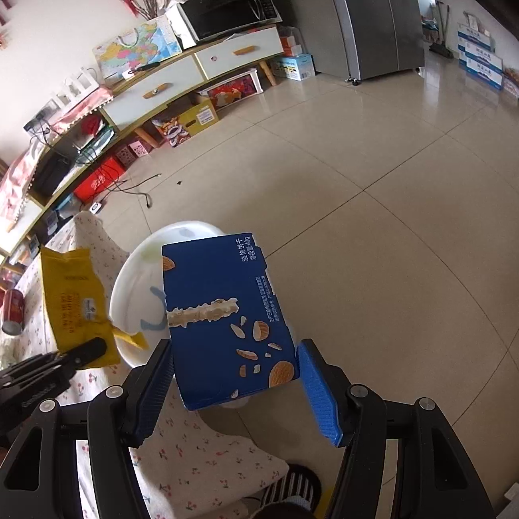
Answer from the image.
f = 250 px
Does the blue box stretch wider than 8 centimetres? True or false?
False.
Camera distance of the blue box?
11.8 centimetres.
